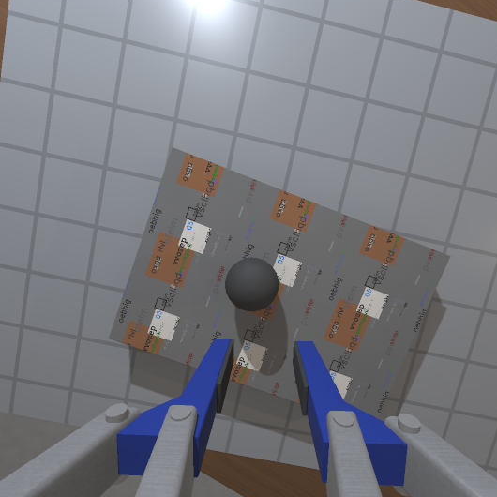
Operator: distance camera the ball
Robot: 172 mm
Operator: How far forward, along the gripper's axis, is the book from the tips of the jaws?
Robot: 107 mm
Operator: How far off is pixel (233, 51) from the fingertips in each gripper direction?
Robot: 28 mm left, 204 mm up, 139 mm forward
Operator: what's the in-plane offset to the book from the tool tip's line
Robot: 42 mm right, 20 mm up
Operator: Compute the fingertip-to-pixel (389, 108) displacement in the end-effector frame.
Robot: 111 mm right, 158 mm up, 143 mm forward
